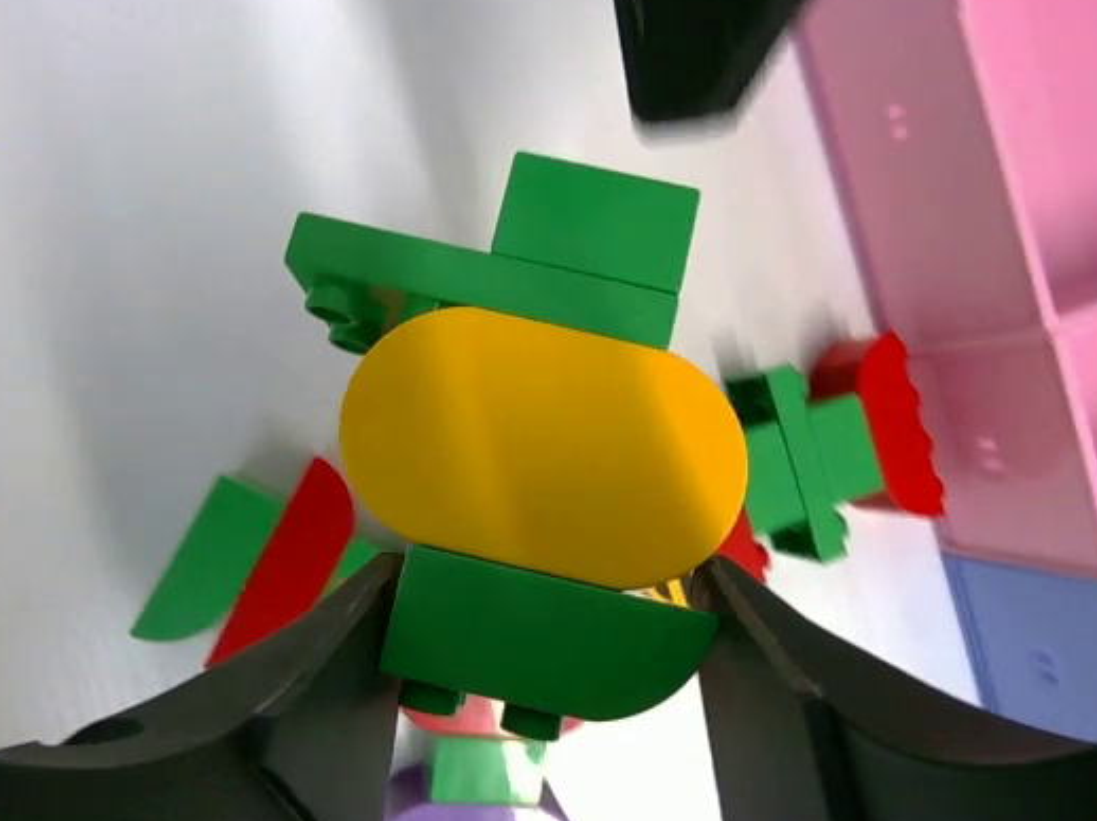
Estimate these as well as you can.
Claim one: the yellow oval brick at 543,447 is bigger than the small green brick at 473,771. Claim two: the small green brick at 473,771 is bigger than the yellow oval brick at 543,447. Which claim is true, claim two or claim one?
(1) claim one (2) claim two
(1) claim one
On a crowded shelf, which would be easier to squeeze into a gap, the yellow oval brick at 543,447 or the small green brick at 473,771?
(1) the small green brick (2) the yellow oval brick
(1) the small green brick
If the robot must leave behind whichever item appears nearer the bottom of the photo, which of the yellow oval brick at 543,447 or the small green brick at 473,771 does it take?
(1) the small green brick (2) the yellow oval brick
(2) the yellow oval brick
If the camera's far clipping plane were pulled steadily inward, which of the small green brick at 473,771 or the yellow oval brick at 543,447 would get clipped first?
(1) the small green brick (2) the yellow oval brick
(1) the small green brick
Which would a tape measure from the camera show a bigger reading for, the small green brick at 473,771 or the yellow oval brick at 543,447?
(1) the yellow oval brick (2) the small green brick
(2) the small green brick
